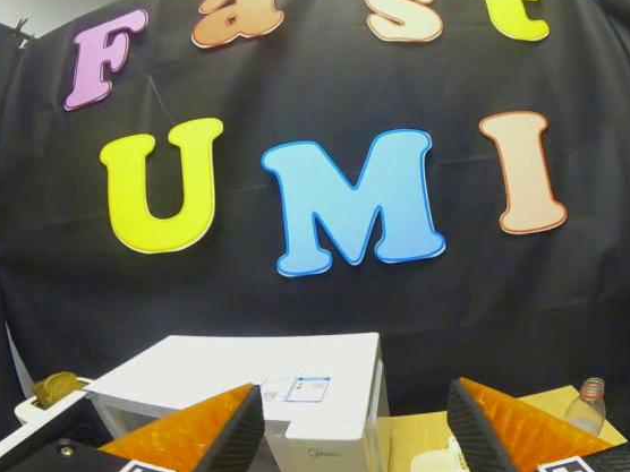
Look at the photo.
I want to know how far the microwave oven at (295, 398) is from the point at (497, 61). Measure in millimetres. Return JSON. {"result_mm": 776}
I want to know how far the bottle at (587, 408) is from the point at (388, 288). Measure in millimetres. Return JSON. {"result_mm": 442}
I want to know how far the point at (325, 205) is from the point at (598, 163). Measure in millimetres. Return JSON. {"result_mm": 575}
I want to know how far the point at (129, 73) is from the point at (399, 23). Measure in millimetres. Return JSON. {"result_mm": 641}
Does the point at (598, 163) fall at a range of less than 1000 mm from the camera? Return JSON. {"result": true}
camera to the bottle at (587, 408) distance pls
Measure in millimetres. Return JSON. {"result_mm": 282}
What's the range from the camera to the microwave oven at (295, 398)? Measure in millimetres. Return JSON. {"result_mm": 356}
